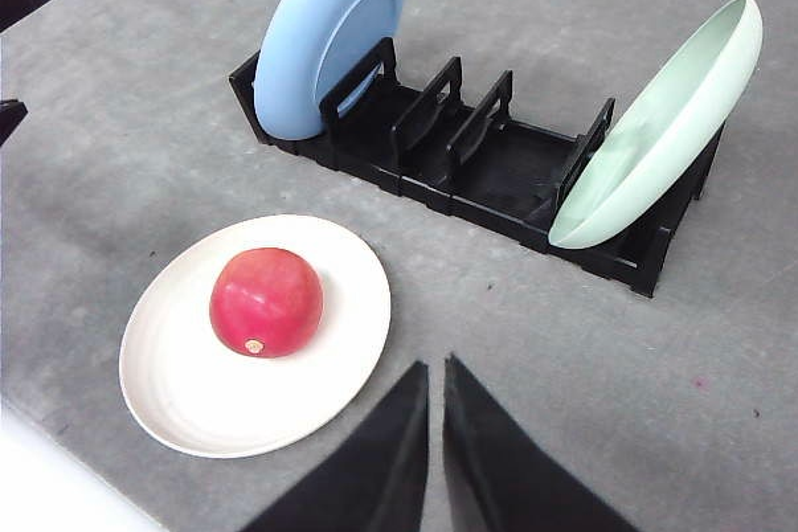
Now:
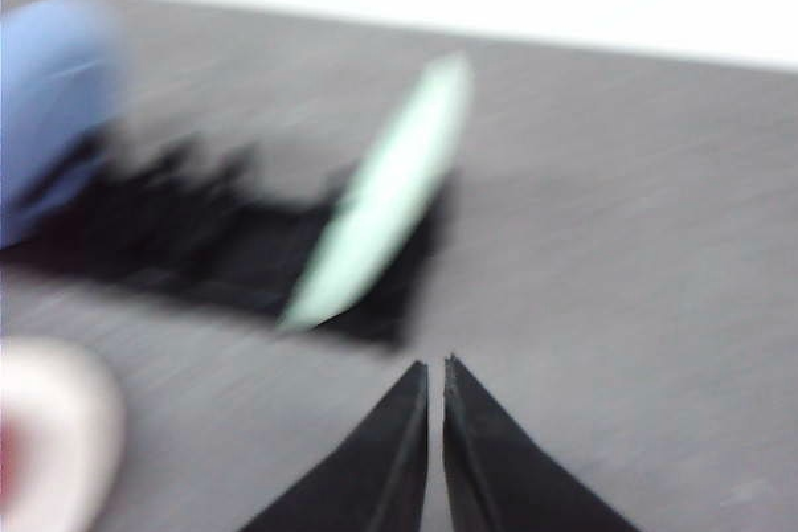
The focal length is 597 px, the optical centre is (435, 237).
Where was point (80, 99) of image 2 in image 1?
[381, 12]
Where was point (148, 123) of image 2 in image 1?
[421, 38]
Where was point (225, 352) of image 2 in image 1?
[476, 261]
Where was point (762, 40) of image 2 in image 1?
out of view
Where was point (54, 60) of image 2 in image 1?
out of view
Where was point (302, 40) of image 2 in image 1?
out of view
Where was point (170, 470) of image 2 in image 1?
[424, 352]
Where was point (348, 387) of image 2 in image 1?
[587, 316]
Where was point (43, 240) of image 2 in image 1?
[335, 136]
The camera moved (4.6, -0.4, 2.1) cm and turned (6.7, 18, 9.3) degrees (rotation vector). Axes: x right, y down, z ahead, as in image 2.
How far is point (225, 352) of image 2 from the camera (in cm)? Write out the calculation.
In image 1: (476, 261)
Lens distortion: small
Without the rotation = (476, 261) rotated by (-6.7, -18, -9.3) degrees = (295, 342)
Disparity in x = 295 - 225 = 70 px
Pixels from centre = 295 - 435 = -140 px
Depth = (focal length * move right - pixels from centre * move ahead) / disparity = (597 * 4.6 - (-140) * 2.1) / 70 = (2746.2 - (-294)) / 70 = 3040.2 / 70 = 43.4 cm
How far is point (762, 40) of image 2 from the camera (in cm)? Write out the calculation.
In image 1: out of view, so can't triangulate
Depth by eye: about 71.1 cm
